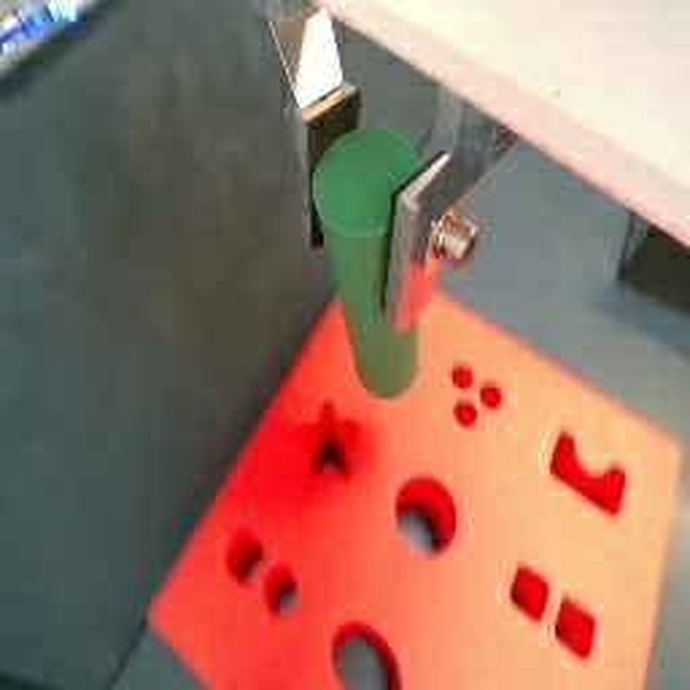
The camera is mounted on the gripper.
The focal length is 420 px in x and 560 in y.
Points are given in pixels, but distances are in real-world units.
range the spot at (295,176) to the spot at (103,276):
15.3 cm
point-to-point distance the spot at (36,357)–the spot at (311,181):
18.2 cm
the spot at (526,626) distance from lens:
22.1 cm
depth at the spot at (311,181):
14.3 cm
